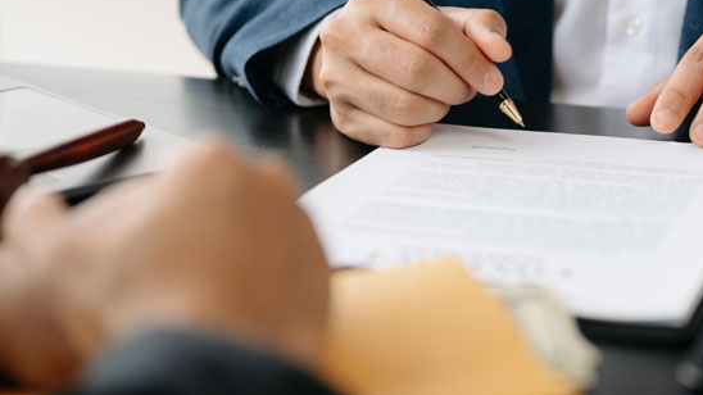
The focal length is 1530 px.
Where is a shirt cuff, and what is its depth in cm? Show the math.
Position in the image: (299, 64)
Opposite edges: (291, 101), (331, 10)
Span in the image = sqrt((331 - 291)^2 + (101 - 10)^2) = 99 px
Actual span ≈ 6.2 cm
Depth = focal length * actual span / span in the image = 1530 * 6.2 / 99 = 95.8 cm
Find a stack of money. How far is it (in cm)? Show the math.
Position in the image: (552, 331)
Opposite edges: (512, 286), (595, 384)
Span in the image = sqrt((595 - 512)^2 + (384 - 286)^2) = 128 px
Actual span ≈ 5.1 cm
Depth = focal length * actual span / span in the image = 1530 * 5.1 / 128 = 61.0 cm
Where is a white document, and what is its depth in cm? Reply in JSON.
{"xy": [550, 213], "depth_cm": 73.0}
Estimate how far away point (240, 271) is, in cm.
56.2
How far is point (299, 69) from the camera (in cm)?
94.5
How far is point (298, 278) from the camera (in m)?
0.579
